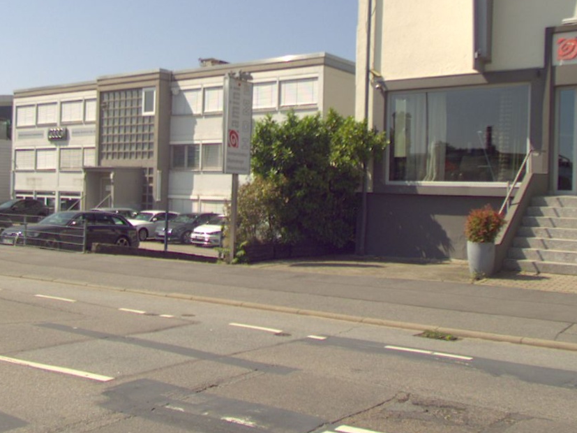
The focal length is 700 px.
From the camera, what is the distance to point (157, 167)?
38.6m

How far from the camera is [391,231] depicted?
1792 centimetres

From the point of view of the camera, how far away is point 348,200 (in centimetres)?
1810

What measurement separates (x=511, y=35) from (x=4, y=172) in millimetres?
49373

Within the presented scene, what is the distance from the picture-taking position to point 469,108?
68.1ft

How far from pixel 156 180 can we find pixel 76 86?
10.3 meters

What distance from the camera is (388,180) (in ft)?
58.8

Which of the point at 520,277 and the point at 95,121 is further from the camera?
the point at 95,121

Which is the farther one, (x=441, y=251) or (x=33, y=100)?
(x=33, y=100)

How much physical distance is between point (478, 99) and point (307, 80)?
1540cm

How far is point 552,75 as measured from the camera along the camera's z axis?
618 inches

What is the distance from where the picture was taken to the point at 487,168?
1827 centimetres

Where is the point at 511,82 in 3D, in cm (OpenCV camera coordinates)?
(491, -292, 1619)

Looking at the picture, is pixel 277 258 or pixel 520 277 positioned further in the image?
pixel 277 258

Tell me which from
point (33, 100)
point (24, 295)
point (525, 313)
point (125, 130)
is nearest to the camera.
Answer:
point (525, 313)

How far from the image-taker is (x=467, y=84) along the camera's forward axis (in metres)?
16.7

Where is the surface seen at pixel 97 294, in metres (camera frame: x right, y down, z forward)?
(-3.30, 1.31, 11.73)

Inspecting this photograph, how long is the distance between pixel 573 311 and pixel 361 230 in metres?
8.42

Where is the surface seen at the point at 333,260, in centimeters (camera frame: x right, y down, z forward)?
(107, 105, 1779)

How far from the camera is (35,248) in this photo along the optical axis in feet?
58.6

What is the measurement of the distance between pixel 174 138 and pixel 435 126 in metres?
23.9

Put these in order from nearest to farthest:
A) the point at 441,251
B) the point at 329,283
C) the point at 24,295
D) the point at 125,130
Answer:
the point at 24,295, the point at 329,283, the point at 441,251, the point at 125,130

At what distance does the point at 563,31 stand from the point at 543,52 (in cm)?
58
